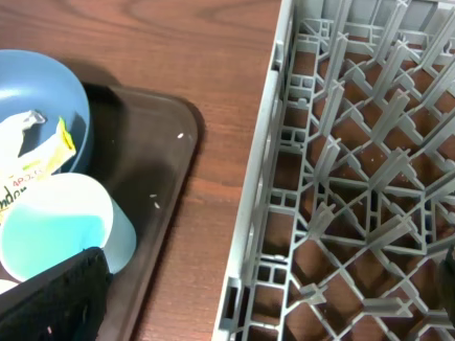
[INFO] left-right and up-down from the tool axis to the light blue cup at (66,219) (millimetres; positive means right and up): [-162, -90]
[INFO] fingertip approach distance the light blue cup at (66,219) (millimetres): 149
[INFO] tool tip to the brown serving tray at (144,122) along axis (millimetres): 272
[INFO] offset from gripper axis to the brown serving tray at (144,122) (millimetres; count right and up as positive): [-135, -53]
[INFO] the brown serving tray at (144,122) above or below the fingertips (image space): above
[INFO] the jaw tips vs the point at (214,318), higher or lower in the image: higher
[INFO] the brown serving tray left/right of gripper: left
